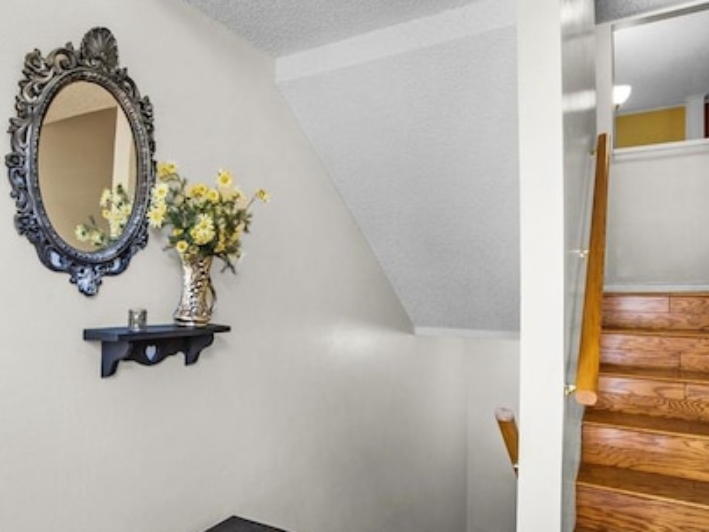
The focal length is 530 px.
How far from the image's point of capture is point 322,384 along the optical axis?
2525 mm

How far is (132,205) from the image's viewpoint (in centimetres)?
154

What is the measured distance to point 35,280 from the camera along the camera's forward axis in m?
1.27

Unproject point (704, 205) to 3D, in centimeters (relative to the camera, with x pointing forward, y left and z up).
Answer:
(400, -236, 40)

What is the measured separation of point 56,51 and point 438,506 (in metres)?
3.71

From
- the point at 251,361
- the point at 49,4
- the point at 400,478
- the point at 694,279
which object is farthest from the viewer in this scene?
the point at 694,279

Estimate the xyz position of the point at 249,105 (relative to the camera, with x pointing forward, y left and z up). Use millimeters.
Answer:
(2085, 421, 629)

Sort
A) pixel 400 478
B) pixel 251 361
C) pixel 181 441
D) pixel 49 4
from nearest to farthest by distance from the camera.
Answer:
1. pixel 49 4
2. pixel 181 441
3. pixel 251 361
4. pixel 400 478

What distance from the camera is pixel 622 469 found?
7.63 ft

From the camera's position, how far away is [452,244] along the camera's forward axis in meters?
2.80

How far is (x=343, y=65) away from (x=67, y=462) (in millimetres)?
1728

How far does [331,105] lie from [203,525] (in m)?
1.74

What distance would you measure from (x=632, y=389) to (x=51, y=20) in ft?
8.75

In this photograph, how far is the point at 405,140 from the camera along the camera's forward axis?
240cm

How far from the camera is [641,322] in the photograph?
3.04 metres

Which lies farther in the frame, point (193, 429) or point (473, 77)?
point (473, 77)

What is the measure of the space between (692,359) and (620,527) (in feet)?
3.23

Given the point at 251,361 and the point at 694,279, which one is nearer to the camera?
the point at 251,361

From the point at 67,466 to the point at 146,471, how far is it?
0.95 ft

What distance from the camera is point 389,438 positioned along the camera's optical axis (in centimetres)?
318

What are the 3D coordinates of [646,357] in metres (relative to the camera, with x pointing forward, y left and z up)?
(2.78, -1.40, -0.45)

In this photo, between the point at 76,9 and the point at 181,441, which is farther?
the point at 181,441

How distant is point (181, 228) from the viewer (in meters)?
1.58
